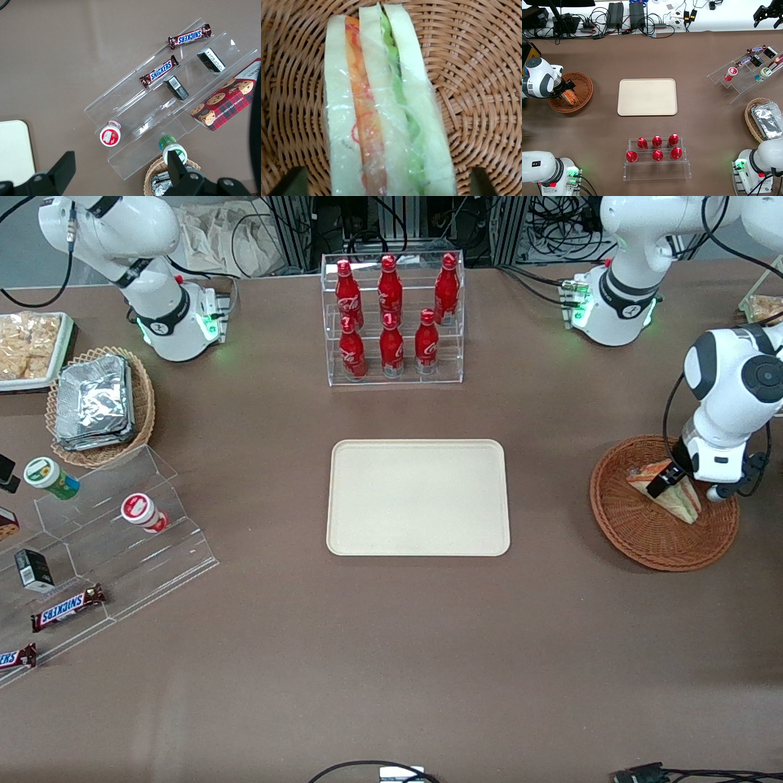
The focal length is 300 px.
my fingertips and the sandwich at pixel (388, 161): how far apart in cm? No need to be exact.
=> About 5cm from the sandwich at pixel (388, 161).
